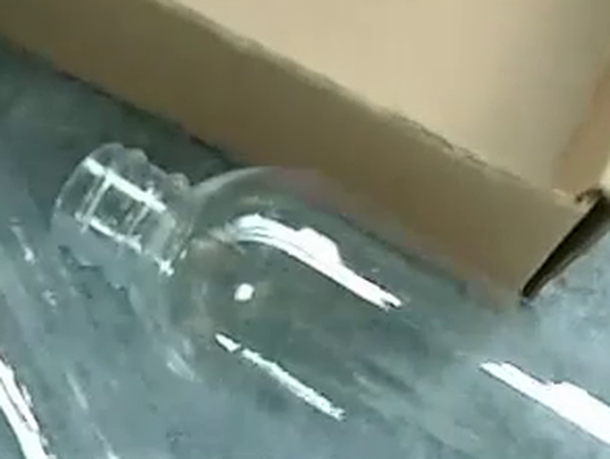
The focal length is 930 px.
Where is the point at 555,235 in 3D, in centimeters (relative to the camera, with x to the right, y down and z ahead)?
(3.8, 0.1, 14.0)

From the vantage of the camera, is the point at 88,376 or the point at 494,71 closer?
the point at 88,376

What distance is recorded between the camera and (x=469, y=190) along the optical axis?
0.141 meters

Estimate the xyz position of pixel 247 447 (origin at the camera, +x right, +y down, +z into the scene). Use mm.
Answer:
(-10, 36, 154)

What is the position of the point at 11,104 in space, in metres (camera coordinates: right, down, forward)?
(-0.052, -0.022, 0.176)

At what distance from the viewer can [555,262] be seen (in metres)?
0.148

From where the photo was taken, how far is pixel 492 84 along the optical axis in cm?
18.5

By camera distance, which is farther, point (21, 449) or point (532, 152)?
point (532, 152)

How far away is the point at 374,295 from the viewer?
16.6 centimetres

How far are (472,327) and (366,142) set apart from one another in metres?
0.043

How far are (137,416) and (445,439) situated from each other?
5.2cm

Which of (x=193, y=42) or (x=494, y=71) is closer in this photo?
(x=193, y=42)

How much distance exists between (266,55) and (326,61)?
0.046 meters

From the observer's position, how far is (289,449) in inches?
6.07

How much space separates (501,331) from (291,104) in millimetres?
56

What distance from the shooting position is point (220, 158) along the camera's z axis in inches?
6.90

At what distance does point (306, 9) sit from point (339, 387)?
76 mm

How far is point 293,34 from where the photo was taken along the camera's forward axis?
0.186 m

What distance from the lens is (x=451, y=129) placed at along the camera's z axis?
0.591ft

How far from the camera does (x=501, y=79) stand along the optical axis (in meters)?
0.186

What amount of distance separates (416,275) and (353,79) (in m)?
0.041
